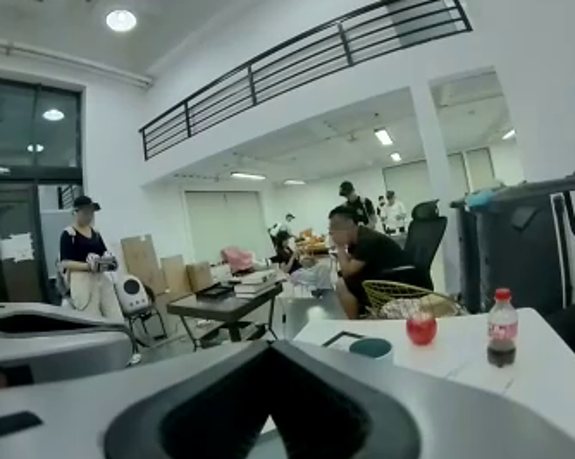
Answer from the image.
Input: what is distance between the surface at x=343, y=81 and the surface at x=341, y=110
In centimeters, please.
Output: 37 cm.
Input: What distance separates the surface at x=160, y=57 from the camera? In centimeters, please.
Output: 467 cm.
Input: If I'm looking through this camera, how far away is the surface at x=343, y=81? In centimeters, please.
Output: 293 cm.
